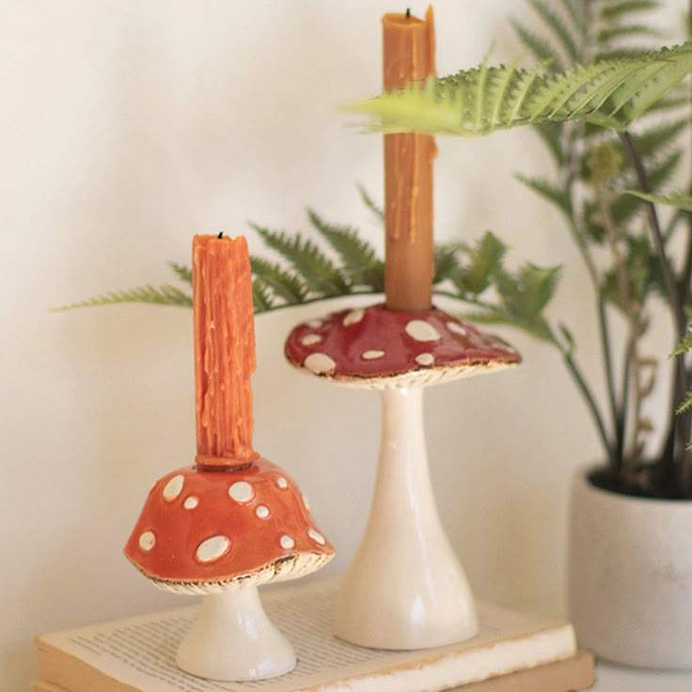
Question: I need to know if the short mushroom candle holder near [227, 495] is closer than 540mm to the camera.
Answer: No.

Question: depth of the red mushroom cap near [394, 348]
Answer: Looks like 778mm.

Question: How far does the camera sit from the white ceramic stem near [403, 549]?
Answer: I'd say 812mm.

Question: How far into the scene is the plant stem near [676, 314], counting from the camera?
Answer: Looks like 860mm.

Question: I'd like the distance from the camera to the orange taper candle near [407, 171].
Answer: It's 801mm away.

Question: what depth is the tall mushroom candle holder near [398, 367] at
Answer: 770mm, roughly.

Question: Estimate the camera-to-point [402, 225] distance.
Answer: 807mm or so.

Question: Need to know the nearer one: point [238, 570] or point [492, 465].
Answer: Point [238, 570].

